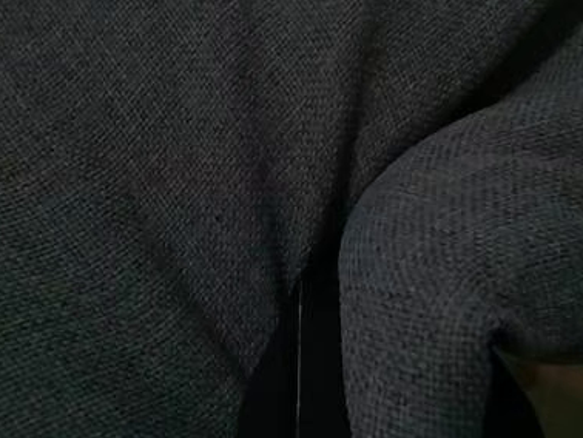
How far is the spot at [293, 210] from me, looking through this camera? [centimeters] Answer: approximately 9.0 cm
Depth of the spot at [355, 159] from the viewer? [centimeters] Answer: approximately 9.0 cm
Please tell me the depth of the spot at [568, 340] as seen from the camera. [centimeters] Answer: approximately 7.7 cm
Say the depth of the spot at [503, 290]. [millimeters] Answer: approximately 69 mm
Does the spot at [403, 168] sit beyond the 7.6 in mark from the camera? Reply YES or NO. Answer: NO
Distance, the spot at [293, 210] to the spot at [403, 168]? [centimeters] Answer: approximately 1.7 cm
